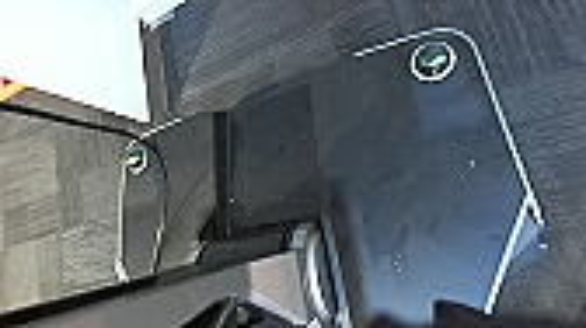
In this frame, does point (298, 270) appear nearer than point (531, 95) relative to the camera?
Yes

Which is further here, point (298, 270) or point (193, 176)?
point (193, 176)

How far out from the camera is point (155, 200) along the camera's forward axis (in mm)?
561

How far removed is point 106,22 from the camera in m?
0.83

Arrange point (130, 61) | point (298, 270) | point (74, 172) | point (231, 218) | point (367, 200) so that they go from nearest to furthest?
point (298, 270) → point (367, 200) → point (231, 218) → point (130, 61) → point (74, 172)

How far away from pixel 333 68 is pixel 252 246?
0.29 meters

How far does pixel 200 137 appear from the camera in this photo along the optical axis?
1.809 ft

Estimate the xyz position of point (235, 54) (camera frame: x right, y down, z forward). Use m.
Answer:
(-0.140, -0.322, 0.869)

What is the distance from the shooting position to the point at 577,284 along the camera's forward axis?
53.1 cm

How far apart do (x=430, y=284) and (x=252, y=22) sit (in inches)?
31.01

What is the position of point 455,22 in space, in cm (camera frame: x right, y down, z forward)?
(36.8, -31.1, 65.4)

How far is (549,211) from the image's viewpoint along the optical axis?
0.56m

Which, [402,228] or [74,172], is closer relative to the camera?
[402,228]

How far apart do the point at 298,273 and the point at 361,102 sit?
0.25 m

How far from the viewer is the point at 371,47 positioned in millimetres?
719

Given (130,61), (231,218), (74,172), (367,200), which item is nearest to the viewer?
(367,200)

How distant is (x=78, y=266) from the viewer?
1.03m

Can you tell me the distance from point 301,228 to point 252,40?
25.93 inches

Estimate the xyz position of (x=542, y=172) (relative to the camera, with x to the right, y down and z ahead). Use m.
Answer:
(0.485, 0.011, 0.569)

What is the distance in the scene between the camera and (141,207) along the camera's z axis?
573mm

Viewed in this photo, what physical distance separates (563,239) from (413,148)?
404 millimetres

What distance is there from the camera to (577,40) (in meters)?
0.57

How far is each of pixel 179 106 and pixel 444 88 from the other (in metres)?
0.76
